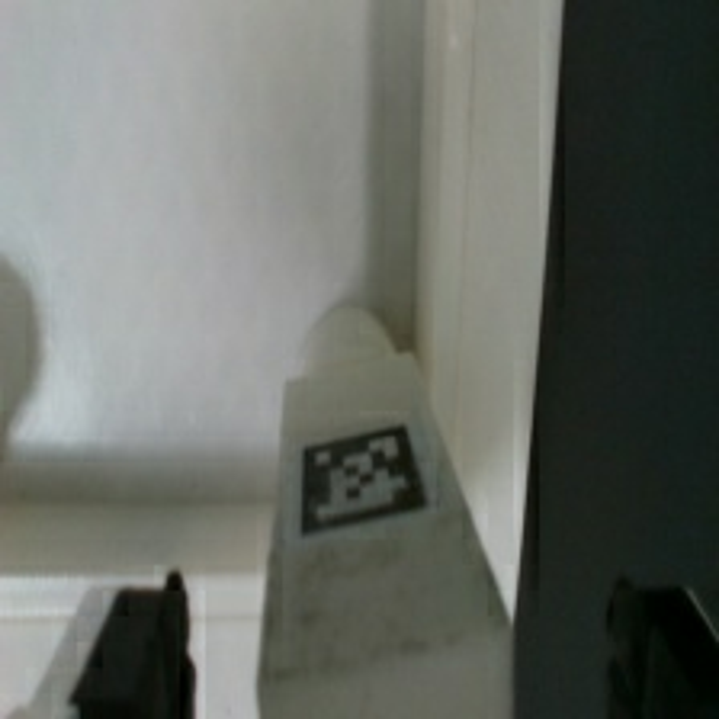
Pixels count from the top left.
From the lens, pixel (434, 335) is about 12.2 cm away.
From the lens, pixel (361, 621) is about 6.5 cm away.
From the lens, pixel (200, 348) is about 14.1 cm away.
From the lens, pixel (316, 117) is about 13.6 cm away.
